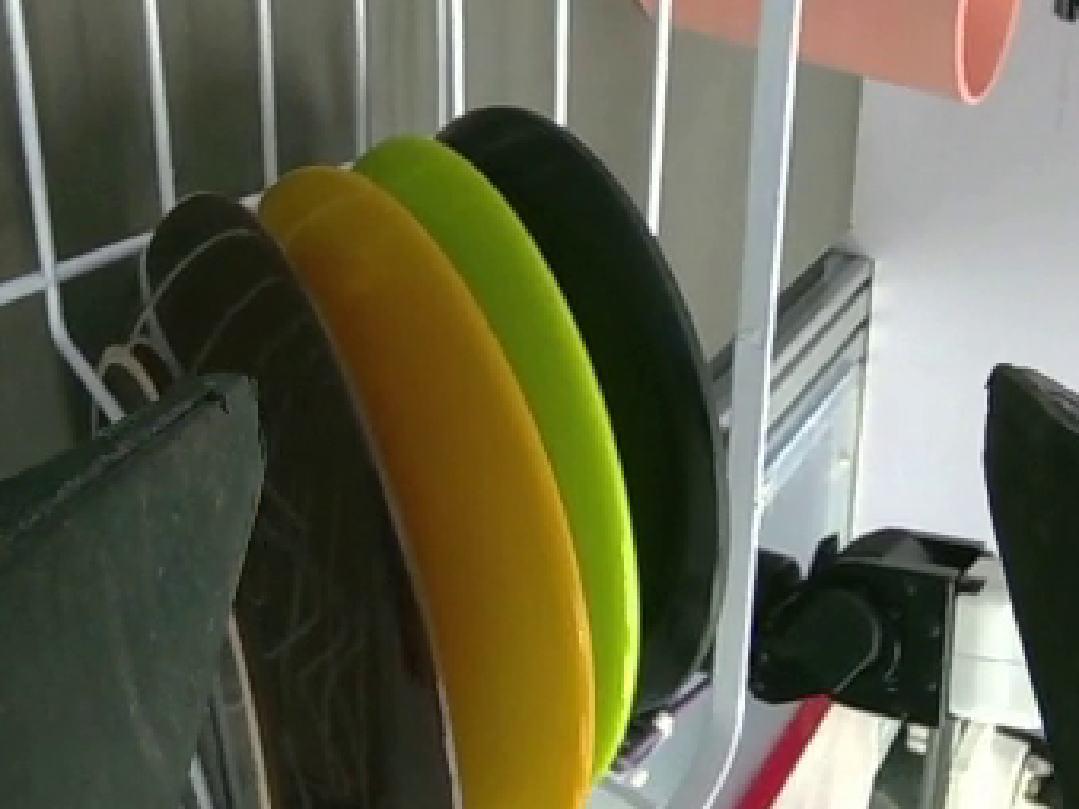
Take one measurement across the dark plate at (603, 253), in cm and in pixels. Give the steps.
True span ~ 12.1 cm
Opposite edges: (526, 113), (709, 646)
Span in the image = sqrt((709 - 526)**2 + (646 - 113)**2) = 564 px
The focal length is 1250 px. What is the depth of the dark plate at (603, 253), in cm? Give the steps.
Distance from the camera = focal length * true span / span in the image = 1250 * 12.1 / 564 = 26.8 cm
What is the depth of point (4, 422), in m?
0.260
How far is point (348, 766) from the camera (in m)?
0.178
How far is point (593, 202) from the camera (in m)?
0.261
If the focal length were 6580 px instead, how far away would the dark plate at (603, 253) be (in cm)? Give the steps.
Distance from the camera = focal length * true span / span in the image = 6580 * 12.1 / 564 = 141.2 cm
